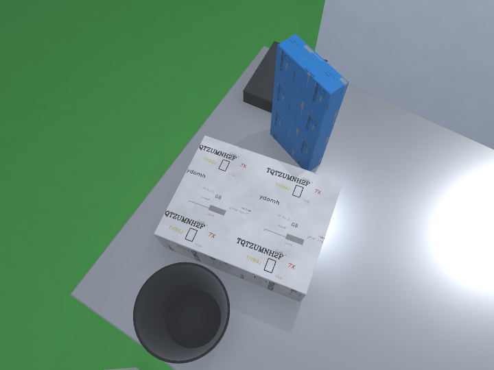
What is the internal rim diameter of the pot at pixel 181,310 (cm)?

Approx. 11 centimeters.

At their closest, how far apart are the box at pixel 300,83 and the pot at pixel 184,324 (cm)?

Approx. 23 centimeters.

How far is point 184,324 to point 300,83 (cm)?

Approx. 36 centimeters.

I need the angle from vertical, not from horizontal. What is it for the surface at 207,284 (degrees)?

Approx. 10 deg.

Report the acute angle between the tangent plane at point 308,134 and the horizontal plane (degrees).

Approx. 90 deg.

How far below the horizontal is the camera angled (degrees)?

Approx. 66 deg.

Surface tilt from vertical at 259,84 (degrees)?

Approx. 90 deg.

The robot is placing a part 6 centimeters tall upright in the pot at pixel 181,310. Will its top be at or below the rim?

Yes.

